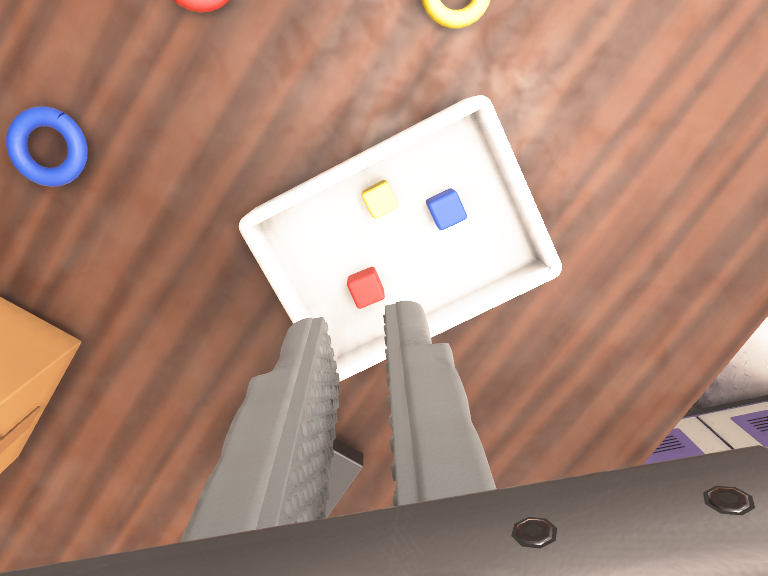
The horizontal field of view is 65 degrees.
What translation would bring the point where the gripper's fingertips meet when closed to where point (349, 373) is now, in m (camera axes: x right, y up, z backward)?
(-0.022, -0.055, -0.329)

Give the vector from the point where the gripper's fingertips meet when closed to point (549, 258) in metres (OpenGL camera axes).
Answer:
(0.141, 0.042, -0.308)

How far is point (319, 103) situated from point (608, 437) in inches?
16.68

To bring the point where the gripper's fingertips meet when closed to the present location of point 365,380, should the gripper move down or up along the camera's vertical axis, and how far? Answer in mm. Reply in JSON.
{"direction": "down", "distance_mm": 71}

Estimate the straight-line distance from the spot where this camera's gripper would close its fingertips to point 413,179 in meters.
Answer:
0.344

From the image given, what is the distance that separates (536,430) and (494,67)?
344 millimetres

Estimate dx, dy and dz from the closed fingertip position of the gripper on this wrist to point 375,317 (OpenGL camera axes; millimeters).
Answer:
(-1, -9, -356)

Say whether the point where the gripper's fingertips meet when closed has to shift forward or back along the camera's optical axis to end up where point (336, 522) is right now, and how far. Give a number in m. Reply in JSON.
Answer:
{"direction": "back", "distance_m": 0.112}

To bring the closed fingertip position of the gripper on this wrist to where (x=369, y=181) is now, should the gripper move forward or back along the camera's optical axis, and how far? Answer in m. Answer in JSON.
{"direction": "forward", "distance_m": 0.324}

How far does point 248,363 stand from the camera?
0.573 metres

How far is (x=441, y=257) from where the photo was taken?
528 millimetres

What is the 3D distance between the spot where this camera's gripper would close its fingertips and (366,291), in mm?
323

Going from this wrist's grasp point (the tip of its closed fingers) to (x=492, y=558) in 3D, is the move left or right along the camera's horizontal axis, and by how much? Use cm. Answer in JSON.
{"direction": "right", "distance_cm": 1.8}

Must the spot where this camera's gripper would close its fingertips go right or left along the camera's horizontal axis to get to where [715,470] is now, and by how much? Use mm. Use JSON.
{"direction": "right", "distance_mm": 45}

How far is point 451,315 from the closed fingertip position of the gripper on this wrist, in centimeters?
32.7

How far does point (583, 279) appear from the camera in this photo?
0.560 metres

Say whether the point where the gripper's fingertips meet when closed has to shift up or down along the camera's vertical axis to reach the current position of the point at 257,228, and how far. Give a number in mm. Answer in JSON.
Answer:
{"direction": "up", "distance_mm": 67}

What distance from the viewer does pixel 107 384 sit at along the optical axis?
57.4 centimetres

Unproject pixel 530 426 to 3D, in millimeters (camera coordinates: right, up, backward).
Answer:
(145, -137, -599)

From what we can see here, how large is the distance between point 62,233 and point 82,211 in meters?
0.028
